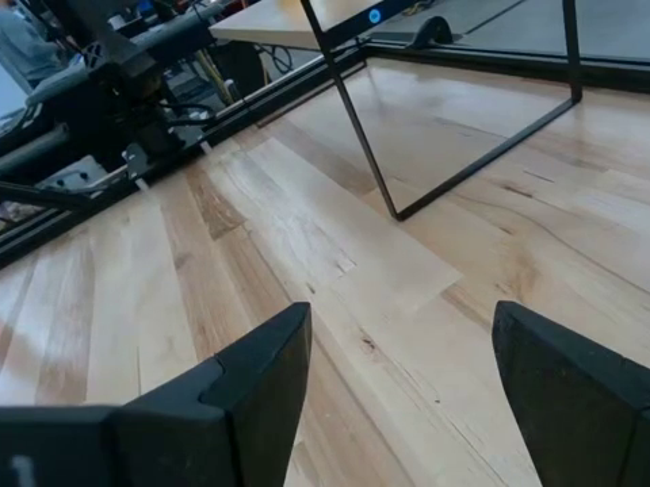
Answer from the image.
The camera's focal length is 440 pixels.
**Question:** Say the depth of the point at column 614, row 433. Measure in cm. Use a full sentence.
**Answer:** Measured from the camera, the point at column 614, row 433 is 5.9 centimeters away.

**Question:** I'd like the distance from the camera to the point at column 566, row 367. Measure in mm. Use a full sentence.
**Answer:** The camera sees the point at column 566, row 367 at a depth of 70 millimeters.

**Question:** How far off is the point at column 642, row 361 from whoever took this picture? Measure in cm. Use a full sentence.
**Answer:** The estimated depth of the point at column 642, row 361 from the camera is 18.3 centimeters.

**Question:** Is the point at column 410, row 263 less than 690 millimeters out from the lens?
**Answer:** Yes

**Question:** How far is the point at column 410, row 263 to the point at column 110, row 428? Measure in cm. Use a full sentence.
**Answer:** The estimated distance from the point at column 110, row 428 to the point at column 410, row 263 is 27.4 centimeters.

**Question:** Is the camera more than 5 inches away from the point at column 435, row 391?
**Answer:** Yes

